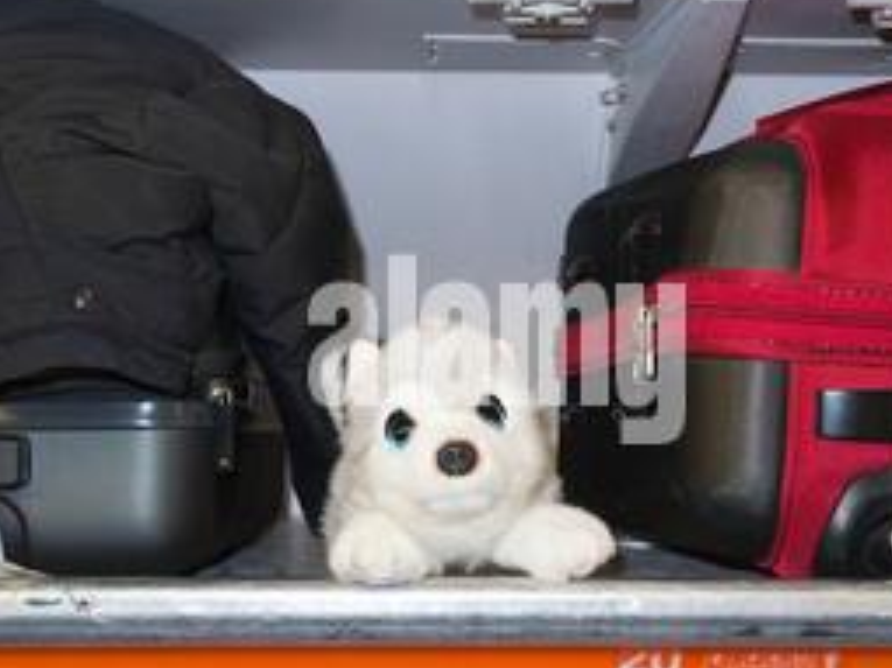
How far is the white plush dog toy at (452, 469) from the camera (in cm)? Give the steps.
Edge pixels: (323, 537), (615, 537)
Physical size ≈ 14.5 cm
Size in pixels = 615 − 323 = 292 px
Focal length ≈ 1230 px
Depth = focal length × physical size / size in pixels = 1230 × 14.5 / 292 = 61.1 cm
